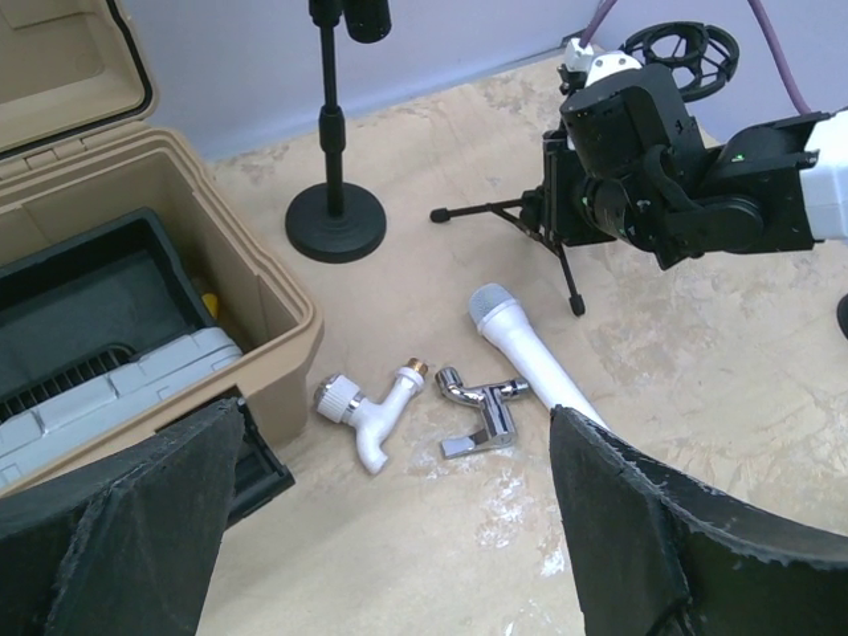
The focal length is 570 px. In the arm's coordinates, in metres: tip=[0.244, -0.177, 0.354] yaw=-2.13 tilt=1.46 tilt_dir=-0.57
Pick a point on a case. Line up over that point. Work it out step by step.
Case: at (11, 151)
Where the gripper would land: (376, 619)
Offset right in the picture ~ -0.274 m
Offset up in the picture ~ 0.266 m
Picture right, in the arm's axes = (cos(yaw), sin(yaw)) = (cos(-2.13), sin(-2.13)) = (-0.531, -0.848)
Picture up, in the arm's axes = (-sin(yaw), cos(yaw)) = (0.848, -0.531)
Move = offset right * picture right + offset up * picture up = -0.274 * (-0.531, -0.848) + 0.266 * (0.848, -0.531) = (0.371, 0.091) m
Goal = tip + move = (0.244, -0.177) + (0.371, 0.091) = (0.615, -0.086) m
Distance to move = sqrt(0.371**2 + 0.091**2) = 0.382 m
Lined up before the move (within 0.02 m)? 0.382 >= 0.02, so no
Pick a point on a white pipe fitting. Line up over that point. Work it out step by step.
White pipe fitting: at (342, 403)
Where the gripper would land: (376, 619)
Offset right in the picture ~ -0.036 m
Offset up in the picture ~ 0.160 m
Picture right, in the arm's axes = (cos(yaw), sin(yaw)) = (cos(-2.13), sin(-2.13)) = (-0.531, -0.848)
Picture up, in the arm's axes = (-sin(yaw), cos(yaw)) = (0.848, -0.531)
Move = offset right * picture right + offset up * picture up = -0.036 * (-0.531, -0.848) + 0.160 * (0.848, -0.531) = (0.155, -0.054) m
Goal = tip + move = (0.244, -0.177) + (0.155, -0.054) = (0.399, -0.231) m
Distance to move = sqrt(0.155**2 + (-0.054)**2) = 0.164 m
Lined up before the move (within 0.02 m)? 0.164 >= 0.02, so no
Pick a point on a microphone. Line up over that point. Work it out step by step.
Microphone: at (498, 317)
Where the gripper would land: (376, 619)
Offset right in the picture ~ 0.102 m
Offset up in the picture ~ 0.249 m
Picture right, in the arm's axes = (cos(yaw), sin(yaw)) = (cos(-2.13), sin(-2.13)) = (-0.531, -0.848)
Picture up, in the arm's axes = (-sin(yaw), cos(yaw)) = (0.848, -0.531)
Move = offset right * picture right + offset up * picture up = 0.102 * (-0.531, -0.848) + 0.249 * (0.848, -0.531) = (0.157, -0.219) m
Goal = tip + move = (0.244, -0.177) + (0.157, -0.219) = (0.401, -0.396) m
Distance to move = sqrt(0.157**2 + (-0.219)**2) = 0.269 m
Lined up before the move (within 0.02 m)? 0.269 >= 0.02, so no
